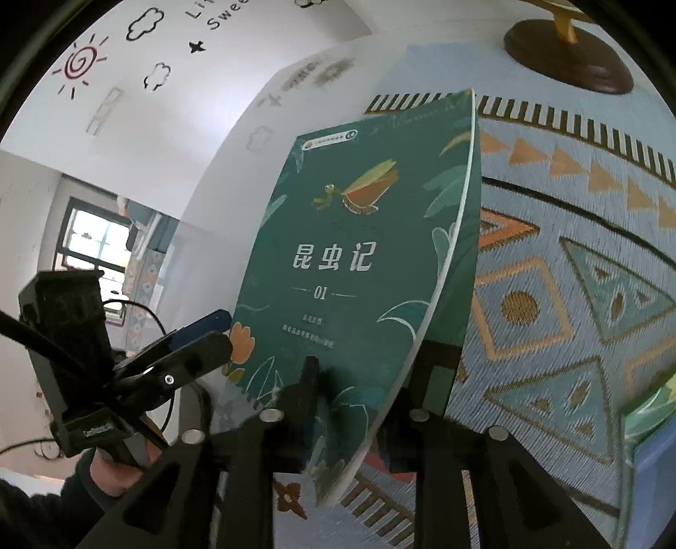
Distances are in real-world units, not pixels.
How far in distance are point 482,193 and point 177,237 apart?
521 mm

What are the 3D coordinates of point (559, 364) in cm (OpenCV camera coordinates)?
(9.8, 3.0, 8.3)

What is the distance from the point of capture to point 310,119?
0.819ft

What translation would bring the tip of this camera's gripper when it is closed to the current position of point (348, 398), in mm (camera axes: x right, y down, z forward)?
(2, 8, -19)

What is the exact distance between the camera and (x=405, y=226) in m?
0.120

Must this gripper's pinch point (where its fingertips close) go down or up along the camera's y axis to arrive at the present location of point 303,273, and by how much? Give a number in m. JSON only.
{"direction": "up", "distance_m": 0.052}

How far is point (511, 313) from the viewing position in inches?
4.05

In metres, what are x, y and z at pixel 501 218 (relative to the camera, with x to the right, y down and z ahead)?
(0.084, -0.042, 0.113)

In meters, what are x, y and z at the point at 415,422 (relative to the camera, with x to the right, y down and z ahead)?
(0.024, 0.040, 0.074)

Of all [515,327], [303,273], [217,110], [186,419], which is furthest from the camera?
[217,110]

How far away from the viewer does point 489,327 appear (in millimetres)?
108

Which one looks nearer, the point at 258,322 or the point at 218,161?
the point at 258,322

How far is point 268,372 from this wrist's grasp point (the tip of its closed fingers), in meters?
0.056

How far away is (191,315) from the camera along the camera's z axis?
300 millimetres

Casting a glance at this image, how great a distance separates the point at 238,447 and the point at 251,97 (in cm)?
153.4

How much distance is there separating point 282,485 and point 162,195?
136.7 centimetres

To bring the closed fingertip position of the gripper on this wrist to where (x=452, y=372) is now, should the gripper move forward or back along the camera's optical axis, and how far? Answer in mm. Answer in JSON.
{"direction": "back", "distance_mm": 20}

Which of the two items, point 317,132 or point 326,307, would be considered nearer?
point 326,307

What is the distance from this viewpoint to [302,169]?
0.617 feet

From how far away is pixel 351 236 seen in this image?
141mm

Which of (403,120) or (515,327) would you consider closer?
(515,327)

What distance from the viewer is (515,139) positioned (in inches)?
4.42

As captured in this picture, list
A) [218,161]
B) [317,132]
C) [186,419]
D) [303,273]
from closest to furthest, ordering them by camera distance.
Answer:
[303,273]
[317,132]
[186,419]
[218,161]

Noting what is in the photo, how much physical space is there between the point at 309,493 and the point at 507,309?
166mm

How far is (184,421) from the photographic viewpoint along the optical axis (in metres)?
0.243

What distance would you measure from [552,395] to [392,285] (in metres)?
0.093

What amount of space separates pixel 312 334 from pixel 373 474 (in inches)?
3.46
